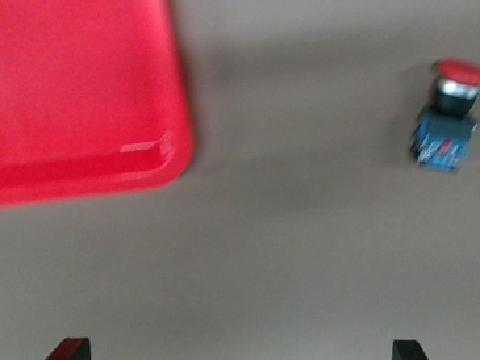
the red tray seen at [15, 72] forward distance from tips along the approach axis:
0.22 m.
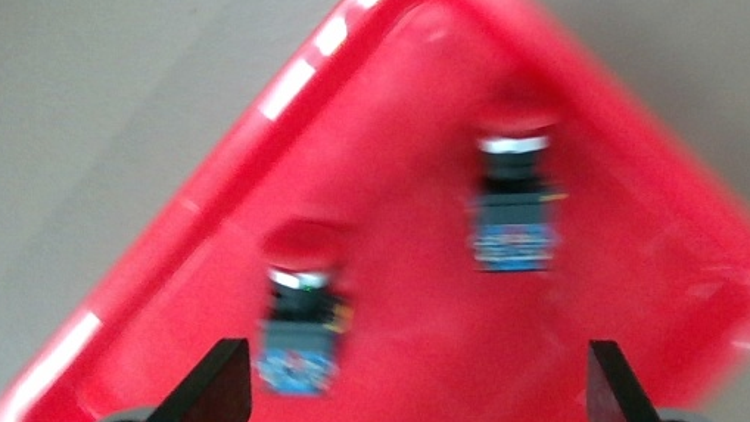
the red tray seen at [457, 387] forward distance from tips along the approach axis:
0.14 m.
